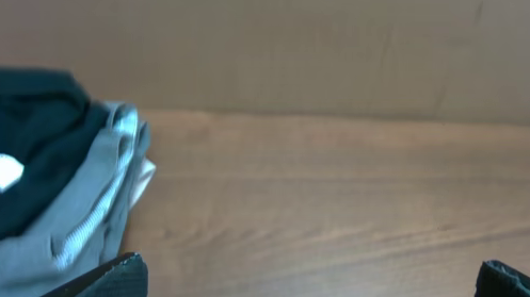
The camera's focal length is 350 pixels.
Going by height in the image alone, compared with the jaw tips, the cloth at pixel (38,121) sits higher.
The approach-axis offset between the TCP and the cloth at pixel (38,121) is 0.241 m.
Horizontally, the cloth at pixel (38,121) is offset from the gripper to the left.
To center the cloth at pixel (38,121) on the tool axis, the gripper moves 0.267 m left and 0.049 m down.
